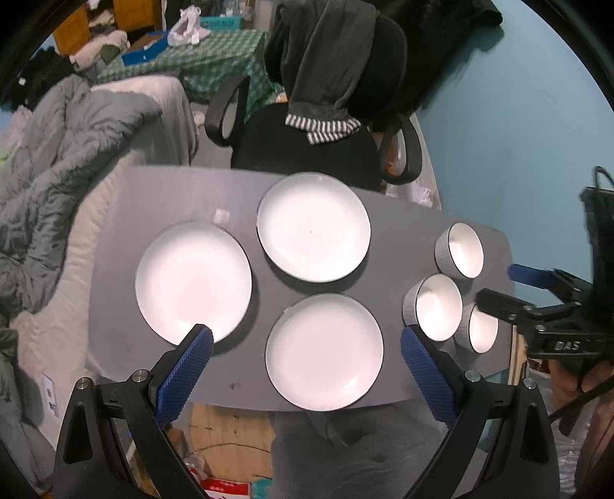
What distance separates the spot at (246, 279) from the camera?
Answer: 30.5 cm
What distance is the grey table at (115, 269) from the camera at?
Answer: 28.5 cm
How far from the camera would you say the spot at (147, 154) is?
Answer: 66.5 cm
